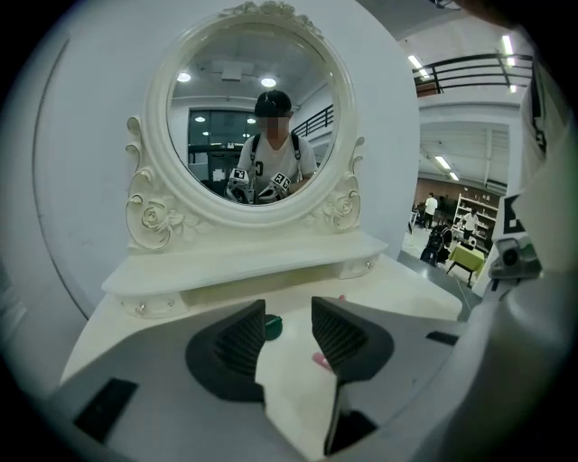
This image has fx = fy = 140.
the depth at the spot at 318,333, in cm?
Measured from the camera, the spot at 318,333 is 8.4 cm away.
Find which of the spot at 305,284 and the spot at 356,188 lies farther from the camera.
Between the spot at 305,284 and the spot at 356,188, the one lying at greater depth is the spot at 356,188.
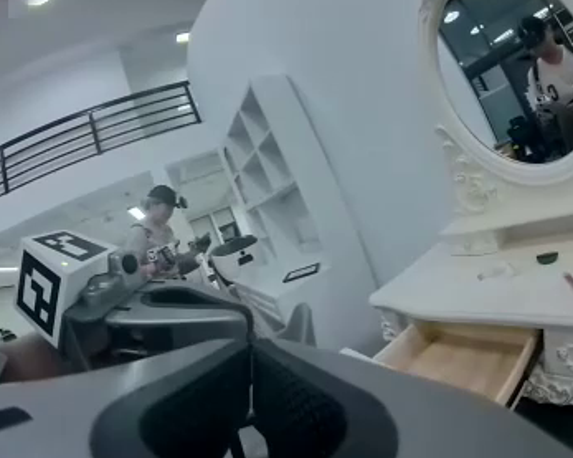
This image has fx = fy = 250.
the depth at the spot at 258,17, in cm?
Measured from the camera, the spot at 258,17 is 136.4 cm away.
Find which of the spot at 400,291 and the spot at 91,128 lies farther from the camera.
Between the spot at 400,291 and the spot at 91,128, the one lying at greater depth is the spot at 91,128.
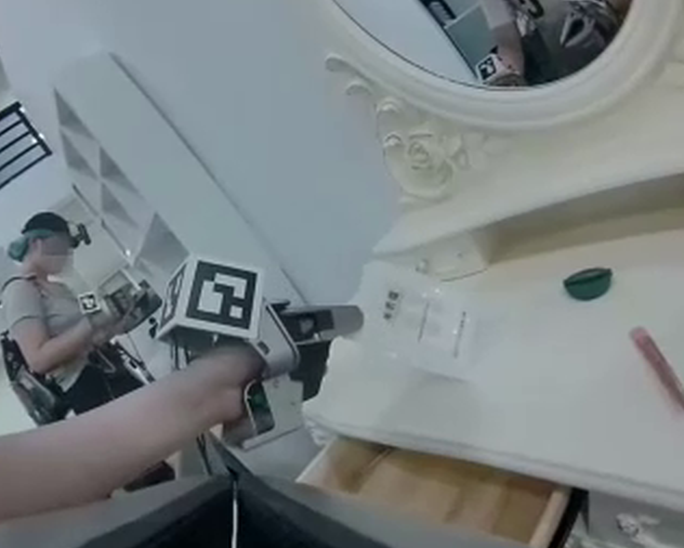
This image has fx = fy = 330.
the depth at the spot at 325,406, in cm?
Measured from the camera, the spot at 325,406 is 45.1 cm away.
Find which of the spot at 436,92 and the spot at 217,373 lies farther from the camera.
Between the spot at 436,92 and the spot at 217,373, the one lying at greater depth is the spot at 436,92.
